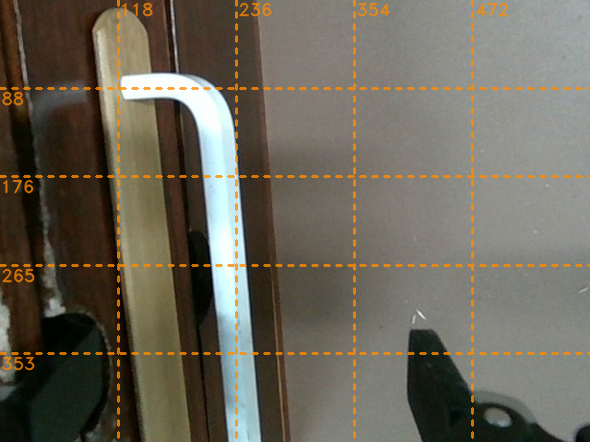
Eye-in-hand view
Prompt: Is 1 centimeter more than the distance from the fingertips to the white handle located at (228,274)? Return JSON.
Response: {"value": false}

